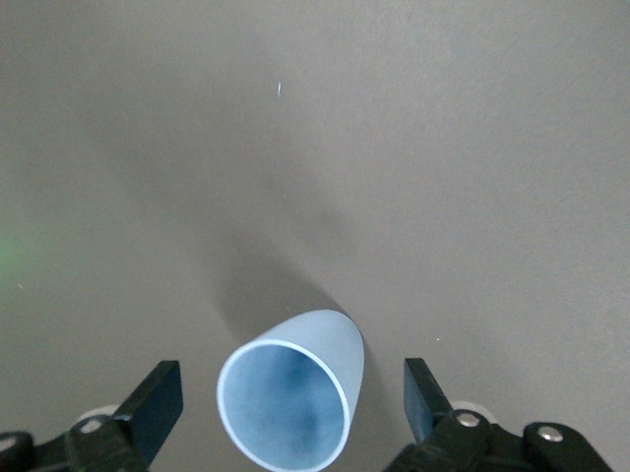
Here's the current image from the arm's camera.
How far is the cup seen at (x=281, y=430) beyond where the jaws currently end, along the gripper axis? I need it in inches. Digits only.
2.3
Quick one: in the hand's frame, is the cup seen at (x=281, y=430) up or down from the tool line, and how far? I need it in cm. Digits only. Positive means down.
5.7
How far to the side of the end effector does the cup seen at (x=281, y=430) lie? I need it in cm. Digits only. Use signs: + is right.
-1.2
